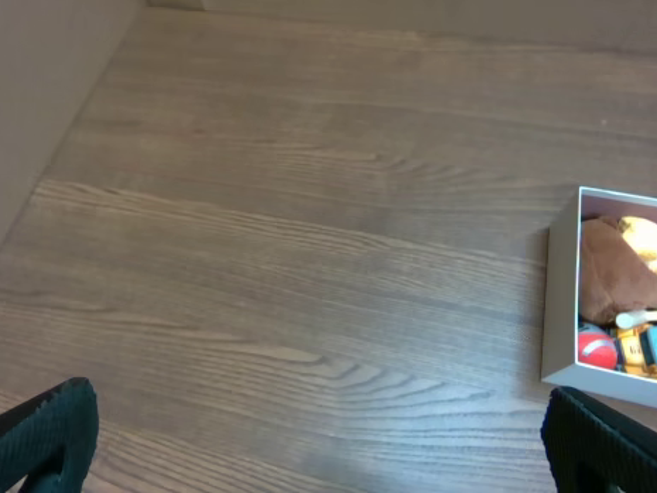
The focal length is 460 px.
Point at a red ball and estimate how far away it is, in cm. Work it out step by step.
Position in the image: (596, 351)
Opposite edges: (597, 328), (597, 366)
Size in pixels = 366 - 328 = 38 px
True size ≈ 3.7 cm
Depth = focal length · true size / size in pixels = 460 · 3.7 / 38 = 44.8 cm
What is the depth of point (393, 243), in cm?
56.9
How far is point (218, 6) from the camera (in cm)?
78.0
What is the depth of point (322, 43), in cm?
73.2
